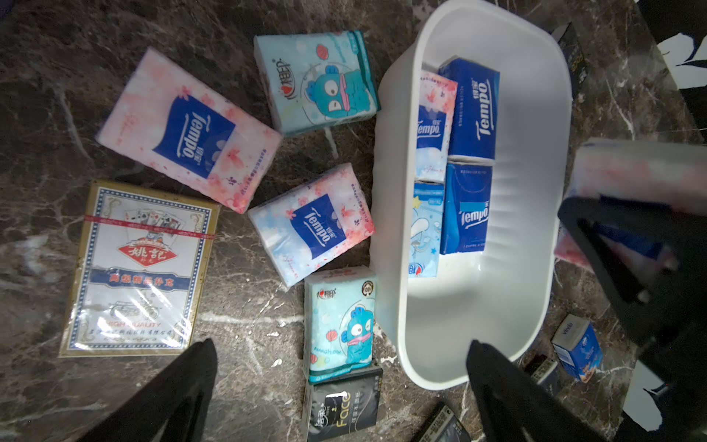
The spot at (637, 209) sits 121 mm from the camera.
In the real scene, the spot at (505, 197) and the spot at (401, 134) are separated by 161 mm, point to point.
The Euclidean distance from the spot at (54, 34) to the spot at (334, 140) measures 158 mm.
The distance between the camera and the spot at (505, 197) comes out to 250 mm.
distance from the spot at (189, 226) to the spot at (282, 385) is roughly 138 mm
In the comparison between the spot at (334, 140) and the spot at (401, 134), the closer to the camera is the spot at (401, 134).
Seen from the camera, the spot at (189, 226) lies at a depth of 143 mm.
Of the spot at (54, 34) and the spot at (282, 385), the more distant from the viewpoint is the spot at (282, 385).
